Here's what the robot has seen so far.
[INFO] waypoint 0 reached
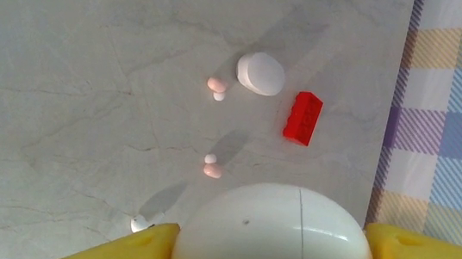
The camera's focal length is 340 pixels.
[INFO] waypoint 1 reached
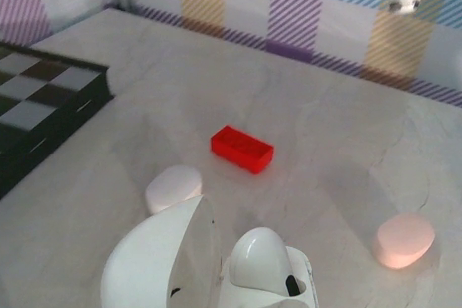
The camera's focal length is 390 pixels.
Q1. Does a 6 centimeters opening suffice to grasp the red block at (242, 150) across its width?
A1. yep

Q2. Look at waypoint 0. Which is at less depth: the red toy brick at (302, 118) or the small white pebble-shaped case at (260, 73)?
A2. Of the red toy brick at (302, 118) and the small white pebble-shaped case at (260, 73), the one in front from the camera's view is the small white pebble-shaped case.

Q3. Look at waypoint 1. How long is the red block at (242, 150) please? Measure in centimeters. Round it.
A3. Based on the photo, the length of the red block at (242, 150) is estimated at 7 centimeters.

